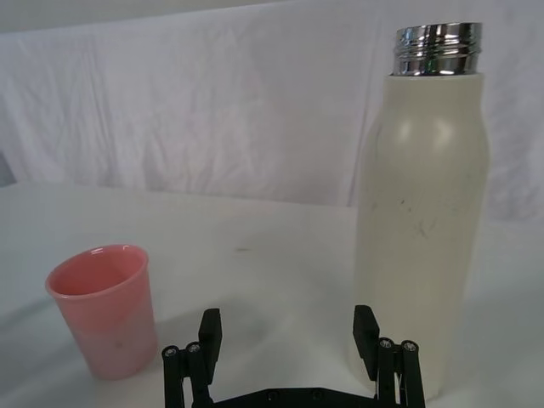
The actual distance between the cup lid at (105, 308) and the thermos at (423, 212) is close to 0.204 m.
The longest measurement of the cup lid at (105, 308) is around 0.101 m.
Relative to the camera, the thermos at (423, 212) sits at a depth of 0.168 m.
